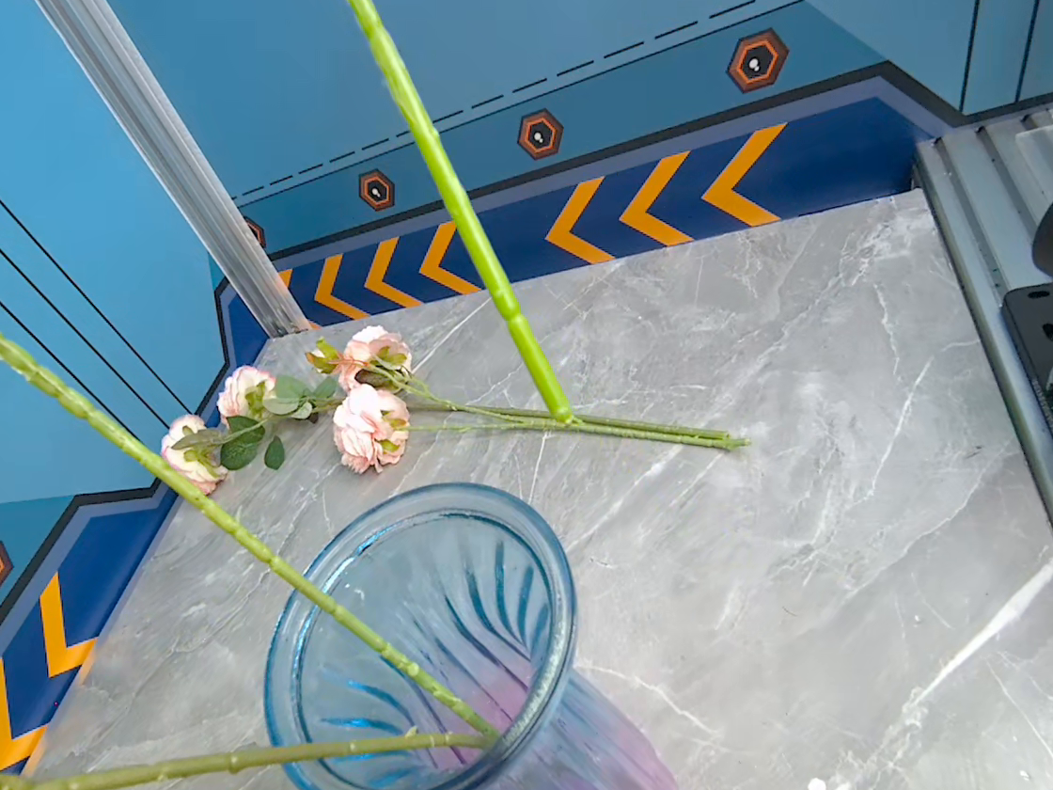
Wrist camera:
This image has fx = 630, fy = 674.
Prompt: What depth would a depth sensor at the camera report for the vase at (432, 566)?
Response: About 223 mm.

Prompt: would the small pink flower at (369, 417) be more than 30 mm across
True or false?
Response: true

Prompt: How far from the camera would you say the small pink flower at (369, 417) is?
Response: 568 mm, roughly.

